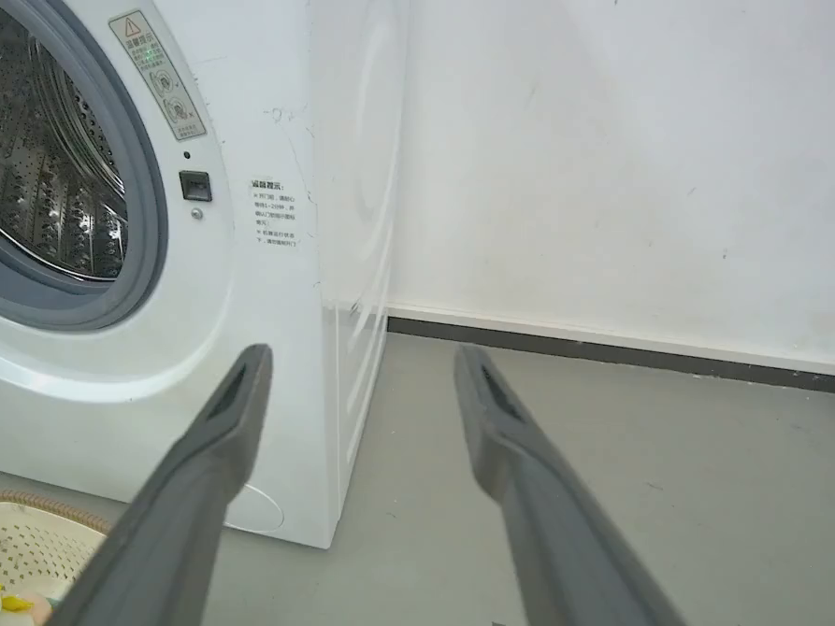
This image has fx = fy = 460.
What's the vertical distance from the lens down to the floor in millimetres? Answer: ~606 millimeters
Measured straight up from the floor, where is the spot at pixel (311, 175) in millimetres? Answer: ~508 millimeters
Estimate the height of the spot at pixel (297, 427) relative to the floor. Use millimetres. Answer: ~259 millimeters
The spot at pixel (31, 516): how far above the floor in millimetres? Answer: ~135 millimeters
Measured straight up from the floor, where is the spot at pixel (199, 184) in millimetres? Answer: ~489 millimeters
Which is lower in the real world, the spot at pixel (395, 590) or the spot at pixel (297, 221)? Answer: the spot at pixel (395, 590)
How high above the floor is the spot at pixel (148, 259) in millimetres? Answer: ~421 millimeters
